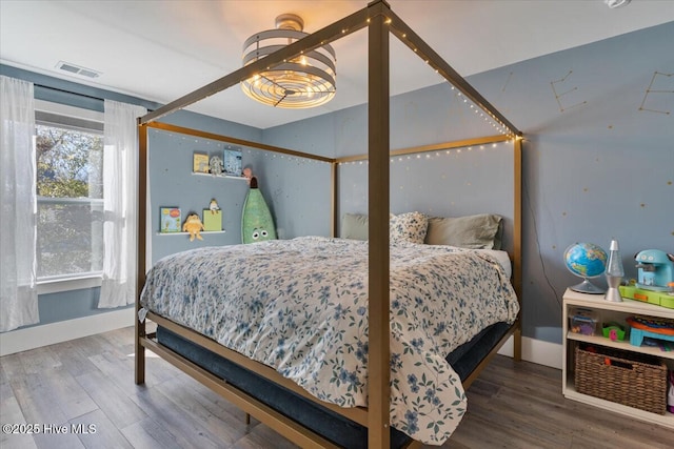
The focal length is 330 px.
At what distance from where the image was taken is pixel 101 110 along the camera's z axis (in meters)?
3.08

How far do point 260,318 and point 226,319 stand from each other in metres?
0.23

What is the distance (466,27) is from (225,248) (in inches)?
81.0

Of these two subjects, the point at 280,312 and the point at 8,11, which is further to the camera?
the point at 8,11

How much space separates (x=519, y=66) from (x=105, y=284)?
399cm

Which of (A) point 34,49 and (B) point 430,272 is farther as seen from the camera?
(A) point 34,49

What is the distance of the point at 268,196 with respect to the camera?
443cm

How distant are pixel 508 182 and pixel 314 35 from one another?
207 cm

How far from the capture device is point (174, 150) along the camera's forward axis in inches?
142

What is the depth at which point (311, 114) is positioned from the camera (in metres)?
3.84

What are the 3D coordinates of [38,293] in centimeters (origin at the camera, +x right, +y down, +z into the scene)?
(-246, 57, 272)

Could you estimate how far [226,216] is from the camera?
13.5ft

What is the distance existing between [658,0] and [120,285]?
4.42 meters

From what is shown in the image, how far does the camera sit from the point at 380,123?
97cm

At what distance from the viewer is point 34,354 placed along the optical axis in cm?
254

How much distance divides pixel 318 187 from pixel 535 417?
2887mm

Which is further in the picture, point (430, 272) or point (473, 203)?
point (473, 203)

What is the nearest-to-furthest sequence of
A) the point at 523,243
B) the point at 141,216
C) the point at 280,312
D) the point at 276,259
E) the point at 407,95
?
1. the point at 280,312
2. the point at 276,259
3. the point at 141,216
4. the point at 523,243
5. the point at 407,95

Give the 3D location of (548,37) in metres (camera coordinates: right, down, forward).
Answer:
(1.38, -1.23, 2.16)

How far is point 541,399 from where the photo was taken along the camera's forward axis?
1.92 metres

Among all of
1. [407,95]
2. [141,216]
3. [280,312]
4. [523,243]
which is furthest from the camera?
[407,95]

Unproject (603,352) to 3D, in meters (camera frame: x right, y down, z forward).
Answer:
(1.60, 0.77, 1.97)

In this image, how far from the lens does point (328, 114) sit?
3771 mm
